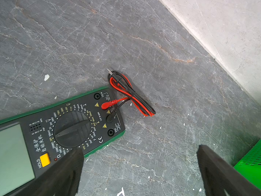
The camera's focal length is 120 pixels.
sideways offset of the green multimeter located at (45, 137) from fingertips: Left: 119 millimetres
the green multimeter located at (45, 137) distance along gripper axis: 47 millimetres
